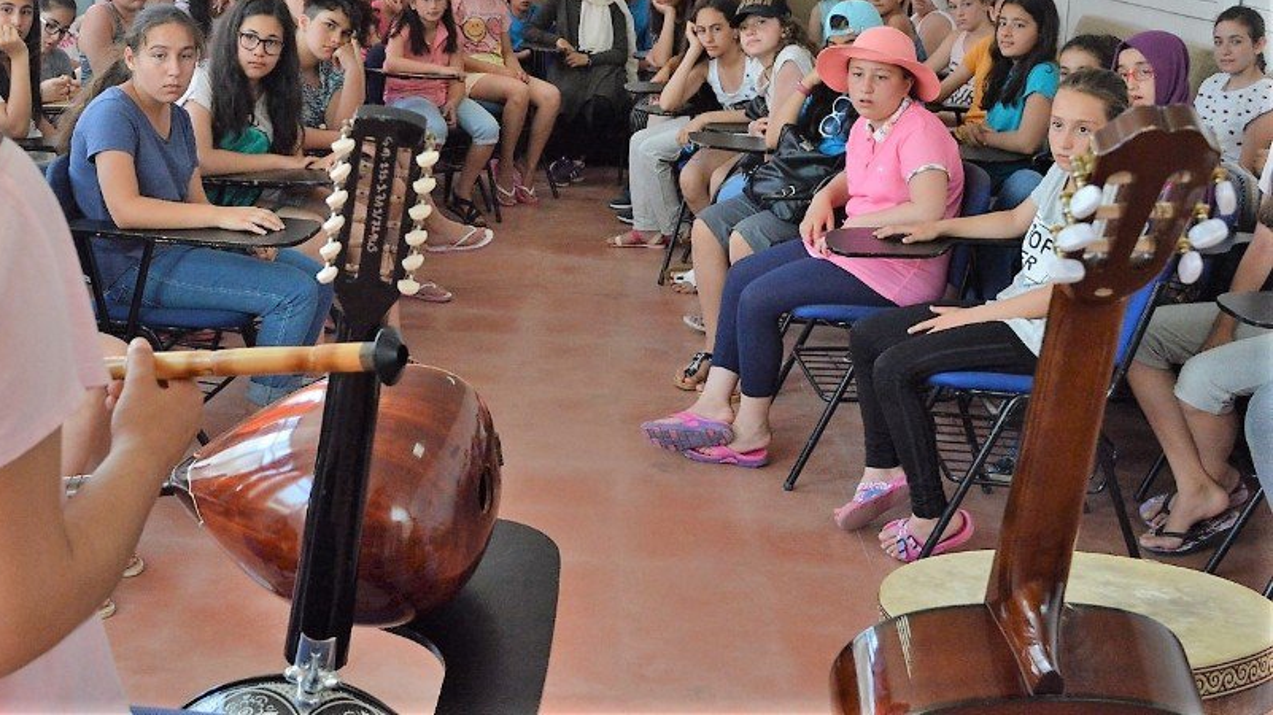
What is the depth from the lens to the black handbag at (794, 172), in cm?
423.0
